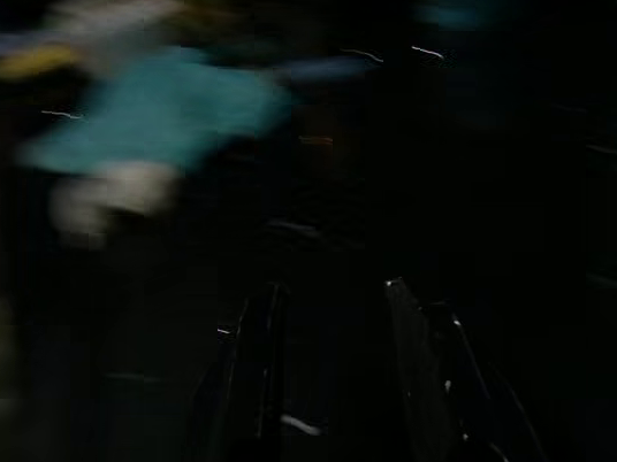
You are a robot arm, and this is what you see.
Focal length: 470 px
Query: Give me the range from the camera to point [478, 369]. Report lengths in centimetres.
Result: It's 7.4 centimetres away.
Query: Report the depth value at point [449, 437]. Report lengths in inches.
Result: Close to 2.8 inches.
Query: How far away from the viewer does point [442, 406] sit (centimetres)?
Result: Its depth is about 7.4 centimetres.
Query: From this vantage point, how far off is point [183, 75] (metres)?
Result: I'd say 0.322 metres.
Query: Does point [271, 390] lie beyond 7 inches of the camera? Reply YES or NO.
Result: NO.
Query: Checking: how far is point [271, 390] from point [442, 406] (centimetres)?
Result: Around 2.7 centimetres.
